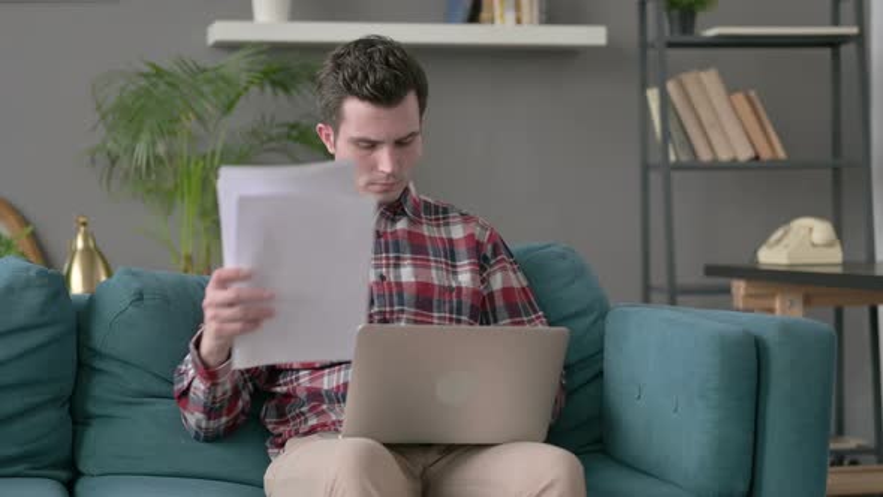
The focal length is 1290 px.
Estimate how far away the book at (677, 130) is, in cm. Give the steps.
Edges: (648, 87), (681, 161)
True size: about 24.1 cm
Size in the image = sqrt((681 - 648)^2 + (161 - 87)^2) = 81 px
Distance = focal length * true size / size in the image = 1290 * 24.1 / 81 = 383.8 cm
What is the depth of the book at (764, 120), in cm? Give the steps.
Edges: (750, 89), (783, 159)
True size: about 23.1 cm
Size in the image = sqrt((783 - 750)^2 + (159 - 89)^2) = 77 px
Distance = focal length * true size / size in the image = 1290 * 23.1 / 77 = 387.0 cm
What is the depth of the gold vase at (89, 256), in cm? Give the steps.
Edges: (76, 217), (95, 288)
True size: about 17.2 cm
Size in the image = sqrt((95 - 76)^2 + (288 - 217)^2) = 73 px
Distance = focal length * true size / size in the image = 1290 * 17.2 / 73 = 303.9 cm
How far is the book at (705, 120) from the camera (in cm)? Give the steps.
Edges: (685, 72), (728, 161)
True size: about 29.2 cm
Size in the image = sqrt((728 - 685)^2 + (161 - 72)^2) = 99 px
Distance = focal length * true size / size in the image = 1290 * 29.2 / 99 = 380.5 cm
